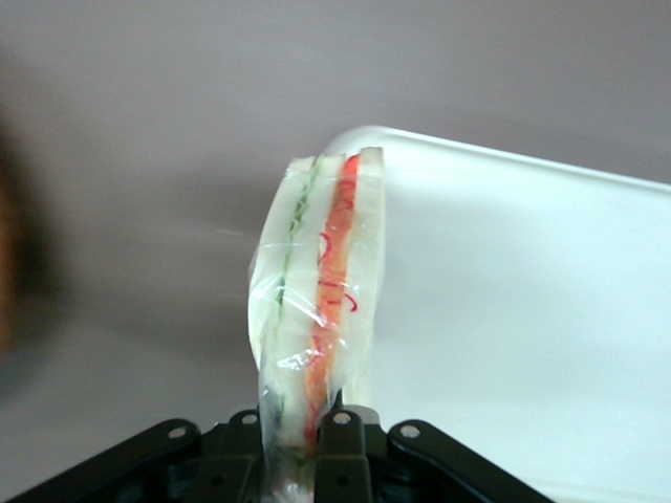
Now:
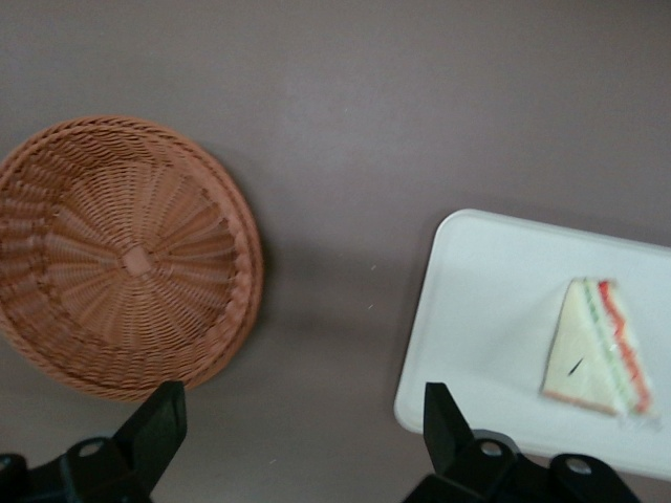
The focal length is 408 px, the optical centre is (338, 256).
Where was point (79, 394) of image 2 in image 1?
out of view
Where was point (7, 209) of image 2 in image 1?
out of view
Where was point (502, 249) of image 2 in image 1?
[440, 199]
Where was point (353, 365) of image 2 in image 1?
[212, 384]
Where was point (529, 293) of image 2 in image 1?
[485, 271]
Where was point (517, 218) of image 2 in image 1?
[465, 144]
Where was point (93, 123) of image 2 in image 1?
out of view
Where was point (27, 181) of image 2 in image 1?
out of view
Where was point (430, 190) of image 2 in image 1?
[313, 94]
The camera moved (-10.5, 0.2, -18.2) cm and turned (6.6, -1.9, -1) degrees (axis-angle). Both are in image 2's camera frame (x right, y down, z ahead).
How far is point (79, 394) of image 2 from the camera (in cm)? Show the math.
In image 1: out of view, so can't triangulate
Estimated depth ~ 49.3 cm
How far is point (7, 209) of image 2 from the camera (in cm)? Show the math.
In image 1: out of view, so can't triangulate
Estimated depth ~ 41.1 cm
